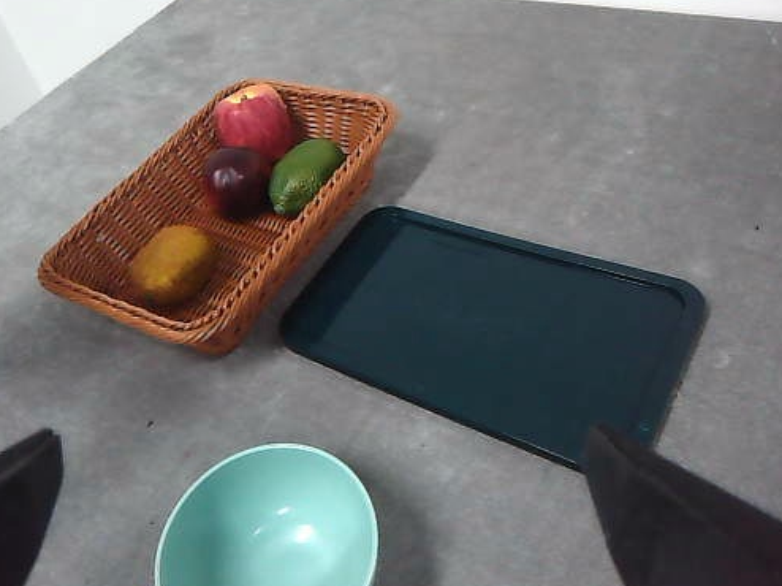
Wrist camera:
<question>Please estimate the real-world length of the dark teal rectangular tray, taking its longest visible dimension.</question>
<answer>About 26.9 cm, I think.</answer>
<question>Whats the length of the green fruit</question>
<answer>Around 7.4 cm, longest side.</answer>
<question>What is the distance between the camera and the dark teal rectangular tray?</question>
<answer>The dark teal rectangular tray sits about 49.0 cm away.</answer>
<question>What's the range from the camera to the brown wicker basket?</question>
<answer>That's 50.8 cm.</answer>
